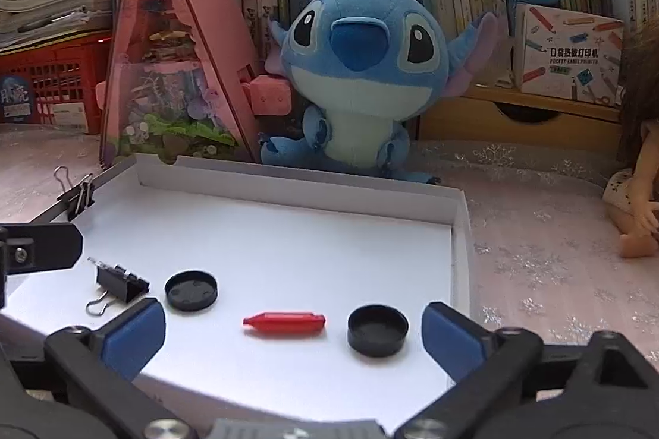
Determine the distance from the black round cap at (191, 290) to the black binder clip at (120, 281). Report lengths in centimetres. Close to 4.6 centimetres.
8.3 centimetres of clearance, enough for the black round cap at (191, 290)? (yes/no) Yes.
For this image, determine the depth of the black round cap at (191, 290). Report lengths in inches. I'd estimate 10.6 inches.
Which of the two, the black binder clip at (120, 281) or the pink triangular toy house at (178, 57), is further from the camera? The pink triangular toy house is further away.
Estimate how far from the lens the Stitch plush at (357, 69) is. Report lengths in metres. That's 0.342 metres.
